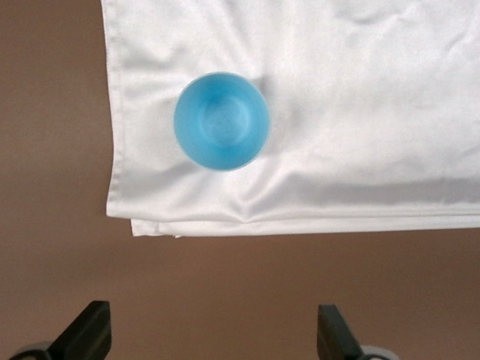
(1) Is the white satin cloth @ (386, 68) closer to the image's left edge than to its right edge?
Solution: no
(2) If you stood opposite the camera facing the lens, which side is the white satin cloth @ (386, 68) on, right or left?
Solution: left
